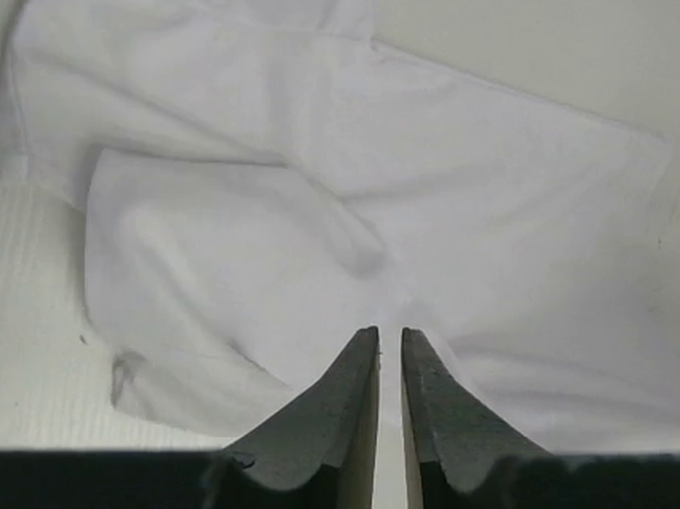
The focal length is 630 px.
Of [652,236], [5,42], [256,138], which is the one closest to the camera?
[5,42]

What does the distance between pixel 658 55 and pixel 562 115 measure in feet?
0.466

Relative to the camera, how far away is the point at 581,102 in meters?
0.541

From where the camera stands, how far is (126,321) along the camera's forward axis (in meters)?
0.397

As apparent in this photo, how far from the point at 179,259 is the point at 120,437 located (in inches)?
4.70

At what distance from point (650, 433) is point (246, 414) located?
1.403 feet

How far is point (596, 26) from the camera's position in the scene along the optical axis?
0.538m

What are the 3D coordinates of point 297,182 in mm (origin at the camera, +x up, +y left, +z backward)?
(48, 28, -429)

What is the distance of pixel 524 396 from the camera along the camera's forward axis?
55.5 cm

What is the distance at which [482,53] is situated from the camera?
0.489 metres

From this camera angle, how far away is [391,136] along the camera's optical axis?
45.8cm

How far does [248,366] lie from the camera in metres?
0.435

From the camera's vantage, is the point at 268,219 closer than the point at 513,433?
No

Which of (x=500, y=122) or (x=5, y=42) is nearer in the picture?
(x=5, y=42)

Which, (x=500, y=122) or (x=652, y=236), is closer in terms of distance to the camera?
(x=500, y=122)

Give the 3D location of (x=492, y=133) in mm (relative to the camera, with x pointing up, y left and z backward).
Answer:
(98, -124, -500)

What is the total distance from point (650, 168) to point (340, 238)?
34.3 cm

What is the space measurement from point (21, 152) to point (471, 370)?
363mm

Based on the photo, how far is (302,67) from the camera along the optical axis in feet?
1.380

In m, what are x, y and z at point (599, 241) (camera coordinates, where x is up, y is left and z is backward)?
(0.012, -0.246, -0.575)

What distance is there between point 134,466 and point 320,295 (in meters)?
0.415

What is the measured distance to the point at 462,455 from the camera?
73 mm

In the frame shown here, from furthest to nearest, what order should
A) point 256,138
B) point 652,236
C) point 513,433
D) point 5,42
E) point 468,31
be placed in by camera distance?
point 652,236 > point 468,31 > point 256,138 > point 5,42 > point 513,433
